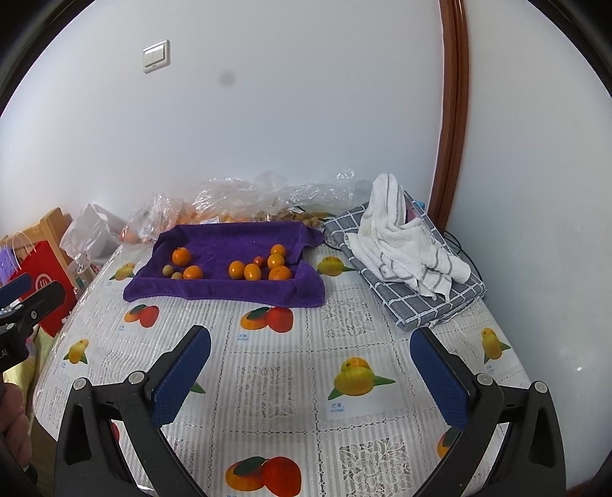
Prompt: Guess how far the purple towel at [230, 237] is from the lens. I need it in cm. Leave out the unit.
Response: 54

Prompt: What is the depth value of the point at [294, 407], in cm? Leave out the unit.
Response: 24

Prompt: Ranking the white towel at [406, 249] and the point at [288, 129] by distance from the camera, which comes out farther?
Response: point at [288, 129]

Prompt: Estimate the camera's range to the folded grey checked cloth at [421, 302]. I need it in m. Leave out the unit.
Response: 0.35

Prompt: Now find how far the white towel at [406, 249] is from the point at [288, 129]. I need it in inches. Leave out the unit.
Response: 16

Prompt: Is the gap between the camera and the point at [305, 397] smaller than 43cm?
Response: Yes

